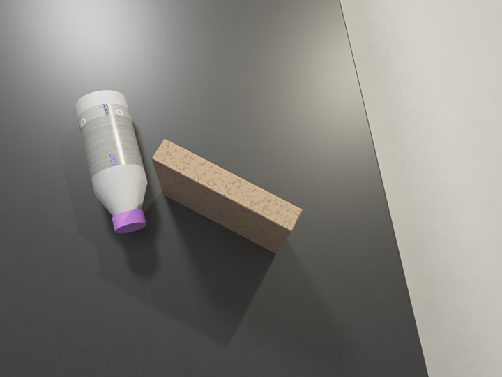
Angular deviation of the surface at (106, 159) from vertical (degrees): 79°
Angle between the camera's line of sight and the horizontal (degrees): 72°
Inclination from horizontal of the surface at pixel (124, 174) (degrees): 19°
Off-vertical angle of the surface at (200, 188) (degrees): 0°
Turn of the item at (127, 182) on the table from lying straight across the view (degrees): 73°
